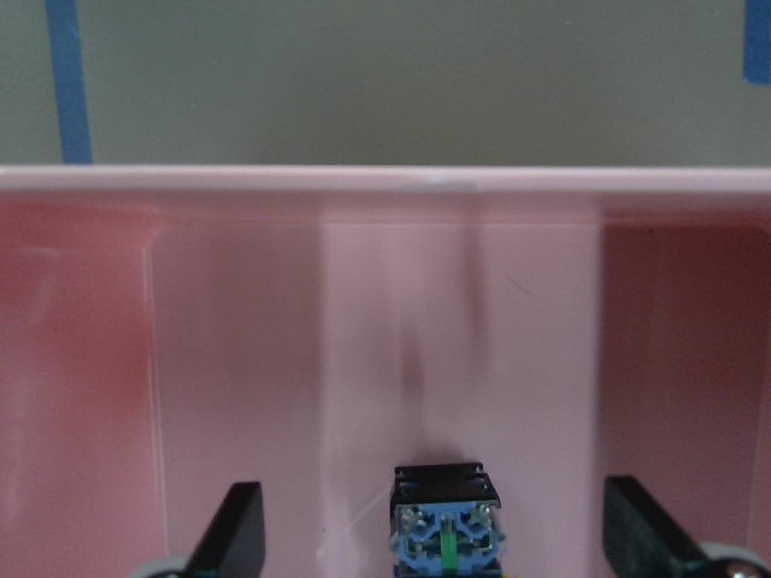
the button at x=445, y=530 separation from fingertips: 22 mm
